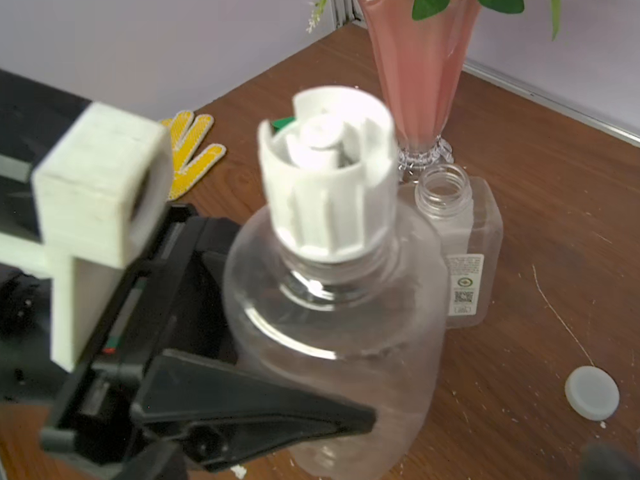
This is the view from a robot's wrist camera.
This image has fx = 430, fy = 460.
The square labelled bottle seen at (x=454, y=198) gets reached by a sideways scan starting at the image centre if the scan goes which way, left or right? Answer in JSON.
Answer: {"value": "right"}
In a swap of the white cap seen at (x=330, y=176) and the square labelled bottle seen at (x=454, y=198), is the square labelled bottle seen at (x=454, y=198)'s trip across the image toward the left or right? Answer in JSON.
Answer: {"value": "left"}
